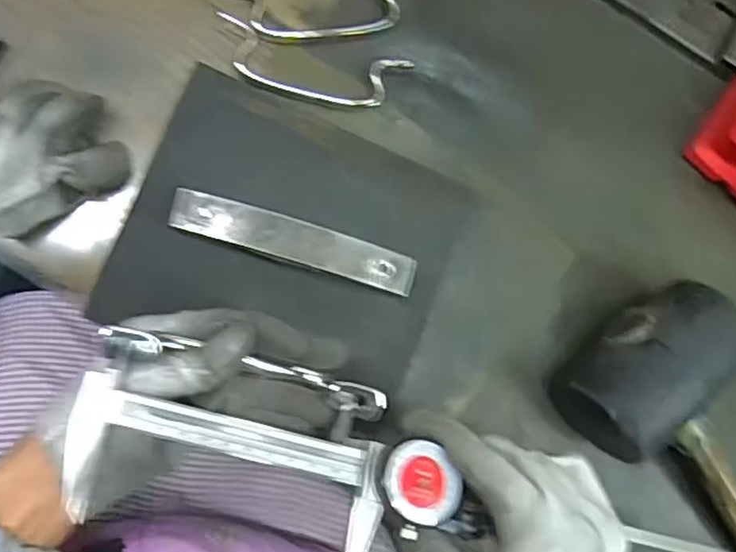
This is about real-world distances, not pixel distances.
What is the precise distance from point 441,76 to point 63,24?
25.3cm

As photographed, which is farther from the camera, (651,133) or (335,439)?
(651,133)

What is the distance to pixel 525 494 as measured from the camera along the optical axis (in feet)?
0.917

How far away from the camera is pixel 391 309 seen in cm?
42.3

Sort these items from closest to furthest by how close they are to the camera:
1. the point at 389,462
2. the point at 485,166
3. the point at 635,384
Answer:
the point at 389,462, the point at 635,384, the point at 485,166

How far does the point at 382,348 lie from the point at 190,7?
25.9cm

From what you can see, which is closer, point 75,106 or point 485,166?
point 75,106

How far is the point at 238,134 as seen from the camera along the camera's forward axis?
40.9 cm

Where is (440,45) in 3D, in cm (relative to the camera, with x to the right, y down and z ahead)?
(4.8, -15.8, 44.5)

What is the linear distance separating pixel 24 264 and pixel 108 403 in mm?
168

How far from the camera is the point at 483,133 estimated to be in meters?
0.454

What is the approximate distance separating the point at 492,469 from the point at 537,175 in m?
0.240

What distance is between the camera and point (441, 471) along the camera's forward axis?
0.974 ft

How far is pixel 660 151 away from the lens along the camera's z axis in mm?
500

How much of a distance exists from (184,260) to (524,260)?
0.235 meters

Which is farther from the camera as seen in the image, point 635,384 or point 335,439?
point 635,384

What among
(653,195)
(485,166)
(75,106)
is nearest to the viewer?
(75,106)

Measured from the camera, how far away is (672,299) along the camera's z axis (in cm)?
44.3

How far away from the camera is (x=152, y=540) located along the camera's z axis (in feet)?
1.266

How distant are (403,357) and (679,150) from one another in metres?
0.264

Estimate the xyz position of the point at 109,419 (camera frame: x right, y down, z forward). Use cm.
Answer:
(-11.0, 6.1, 26.0)

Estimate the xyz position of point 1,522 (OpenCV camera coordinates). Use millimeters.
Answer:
(-164, 110, 269)

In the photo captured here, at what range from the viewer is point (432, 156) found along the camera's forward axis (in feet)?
1.441
